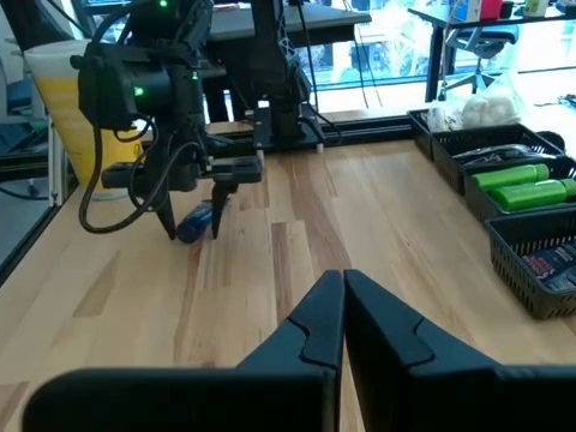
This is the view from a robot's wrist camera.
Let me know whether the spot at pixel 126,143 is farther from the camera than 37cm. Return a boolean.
True
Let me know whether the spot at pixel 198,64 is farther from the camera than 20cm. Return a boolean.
True
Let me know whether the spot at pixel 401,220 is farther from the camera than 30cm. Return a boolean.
True
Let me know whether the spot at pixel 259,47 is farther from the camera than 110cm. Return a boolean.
False
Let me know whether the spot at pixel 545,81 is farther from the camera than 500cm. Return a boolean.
False
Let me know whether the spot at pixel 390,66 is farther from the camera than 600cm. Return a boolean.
False
